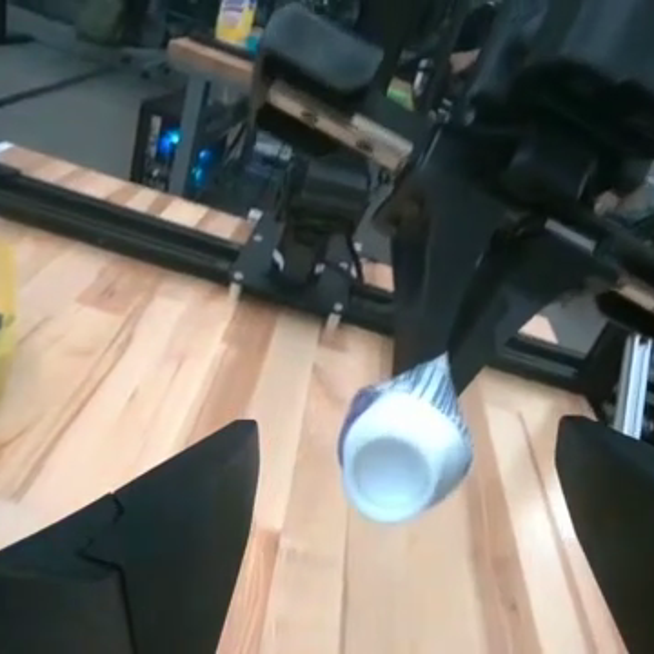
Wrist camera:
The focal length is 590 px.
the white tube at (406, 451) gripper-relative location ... left 0.1 cm, down 1.3 cm, forward 1.5 cm
